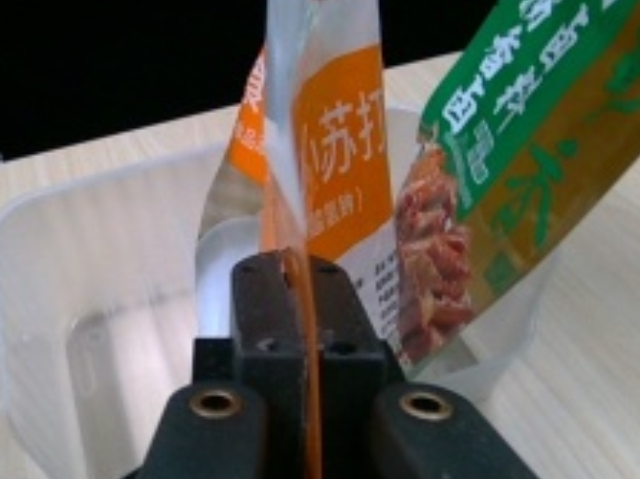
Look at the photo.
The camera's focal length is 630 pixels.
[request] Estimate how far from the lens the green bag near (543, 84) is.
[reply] around 24.9 cm
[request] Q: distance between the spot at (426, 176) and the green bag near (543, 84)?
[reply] around 8.1 cm
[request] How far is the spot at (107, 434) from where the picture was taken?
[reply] around 30.2 cm
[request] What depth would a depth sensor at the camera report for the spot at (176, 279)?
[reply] around 36.2 cm
